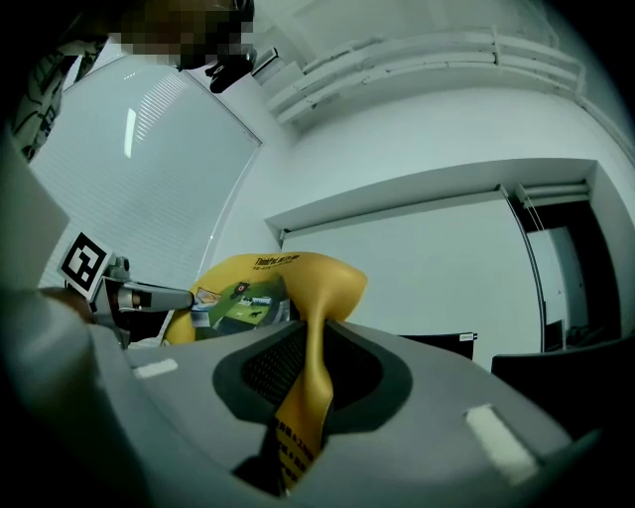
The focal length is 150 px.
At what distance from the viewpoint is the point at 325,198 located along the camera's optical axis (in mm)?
725

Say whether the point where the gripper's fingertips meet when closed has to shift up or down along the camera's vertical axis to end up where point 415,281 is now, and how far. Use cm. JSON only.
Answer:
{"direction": "down", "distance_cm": 6.8}

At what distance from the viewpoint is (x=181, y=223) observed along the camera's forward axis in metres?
0.540

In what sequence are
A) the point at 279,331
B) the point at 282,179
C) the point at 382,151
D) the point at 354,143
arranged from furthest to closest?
the point at 282,179 → the point at 354,143 → the point at 382,151 → the point at 279,331

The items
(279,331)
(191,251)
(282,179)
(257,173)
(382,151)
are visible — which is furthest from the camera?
(282,179)

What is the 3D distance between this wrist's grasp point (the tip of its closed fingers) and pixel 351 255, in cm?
61.3

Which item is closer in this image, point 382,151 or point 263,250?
point 382,151

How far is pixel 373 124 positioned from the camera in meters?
0.801

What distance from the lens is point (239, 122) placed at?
0.798 m

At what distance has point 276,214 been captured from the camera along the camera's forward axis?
0.893 m

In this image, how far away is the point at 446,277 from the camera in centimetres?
45.1

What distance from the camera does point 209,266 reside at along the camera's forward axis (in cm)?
62.5

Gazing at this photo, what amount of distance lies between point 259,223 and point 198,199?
0.375 metres

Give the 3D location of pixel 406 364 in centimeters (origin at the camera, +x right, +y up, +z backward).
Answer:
(3.8, -5.0, -5.0)

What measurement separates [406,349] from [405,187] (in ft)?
2.286

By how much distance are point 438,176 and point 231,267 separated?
76.4 centimetres

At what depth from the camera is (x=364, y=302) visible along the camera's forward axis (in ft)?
1.918

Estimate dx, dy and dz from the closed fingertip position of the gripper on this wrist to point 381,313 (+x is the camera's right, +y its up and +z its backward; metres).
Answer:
(0.252, -0.193, -0.426)

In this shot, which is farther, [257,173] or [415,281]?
[257,173]

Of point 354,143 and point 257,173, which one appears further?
point 257,173

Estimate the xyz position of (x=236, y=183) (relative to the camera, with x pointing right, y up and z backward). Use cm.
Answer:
(-49.6, 40.6, -80.4)

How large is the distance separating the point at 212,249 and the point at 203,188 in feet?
1.077

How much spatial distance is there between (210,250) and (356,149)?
38.01 inches

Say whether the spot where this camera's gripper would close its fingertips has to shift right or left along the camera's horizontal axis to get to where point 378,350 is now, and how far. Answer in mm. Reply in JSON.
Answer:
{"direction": "right", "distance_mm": 36}

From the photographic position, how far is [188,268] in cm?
55.3

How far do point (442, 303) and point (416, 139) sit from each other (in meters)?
0.761

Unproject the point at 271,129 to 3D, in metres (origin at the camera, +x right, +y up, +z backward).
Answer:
(-0.400, 1.026, -1.048)
